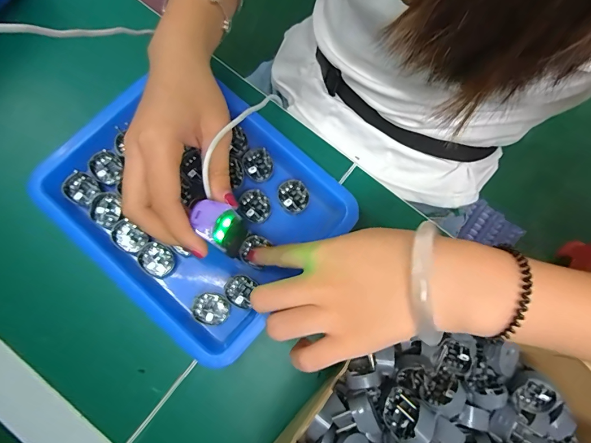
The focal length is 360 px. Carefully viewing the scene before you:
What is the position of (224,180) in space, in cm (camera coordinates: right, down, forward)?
(-4.8, -2.7, 24.2)

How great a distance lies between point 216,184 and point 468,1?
16.6 centimetres

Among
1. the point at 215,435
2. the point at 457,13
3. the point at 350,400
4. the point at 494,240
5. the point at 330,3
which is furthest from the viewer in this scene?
the point at 494,240

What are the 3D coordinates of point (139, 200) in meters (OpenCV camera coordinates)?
(-0.095, -0.013, 0.220)

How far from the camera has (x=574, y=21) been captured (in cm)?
12.8

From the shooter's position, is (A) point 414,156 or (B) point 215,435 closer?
(B) point 215,435

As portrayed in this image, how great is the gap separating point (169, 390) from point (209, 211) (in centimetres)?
15.3

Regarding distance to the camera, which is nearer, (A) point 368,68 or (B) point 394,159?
(A) point 368,68

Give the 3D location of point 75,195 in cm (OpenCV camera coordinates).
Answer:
(-18.1, -2.2, 29.7)

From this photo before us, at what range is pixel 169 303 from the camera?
0.28 metres

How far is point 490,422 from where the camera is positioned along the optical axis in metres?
0.26

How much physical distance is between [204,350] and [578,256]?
1084 millimetres

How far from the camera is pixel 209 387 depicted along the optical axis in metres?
0.29

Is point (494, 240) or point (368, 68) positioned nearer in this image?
point (368, 68)

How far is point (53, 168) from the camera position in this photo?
11.33 inches

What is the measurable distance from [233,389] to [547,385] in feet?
0.75

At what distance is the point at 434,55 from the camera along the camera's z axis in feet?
0.56

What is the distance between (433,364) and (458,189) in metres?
0.18

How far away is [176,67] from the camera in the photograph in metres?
0.23

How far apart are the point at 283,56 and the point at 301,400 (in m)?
0.35

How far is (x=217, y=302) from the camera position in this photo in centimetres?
28.5

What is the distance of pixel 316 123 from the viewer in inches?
14.21

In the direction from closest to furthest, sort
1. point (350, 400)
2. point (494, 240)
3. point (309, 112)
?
point (350, 400) < point (309, 112) < point (494, 240)
